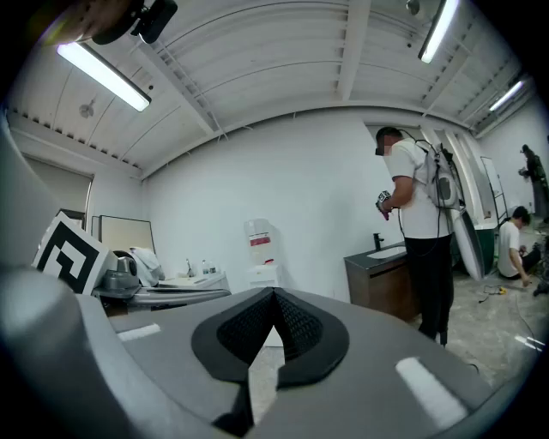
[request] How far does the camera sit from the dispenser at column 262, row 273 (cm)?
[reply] About 112.4 cm.
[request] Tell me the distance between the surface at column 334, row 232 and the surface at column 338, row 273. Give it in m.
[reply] About 0.426 m.
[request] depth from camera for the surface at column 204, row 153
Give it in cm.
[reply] About 165.4 cm.
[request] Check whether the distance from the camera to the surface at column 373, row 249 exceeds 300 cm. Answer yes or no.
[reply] No.
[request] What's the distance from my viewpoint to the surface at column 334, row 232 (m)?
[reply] About 1.240 m.
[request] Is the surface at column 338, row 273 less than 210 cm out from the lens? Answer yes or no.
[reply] Yes.
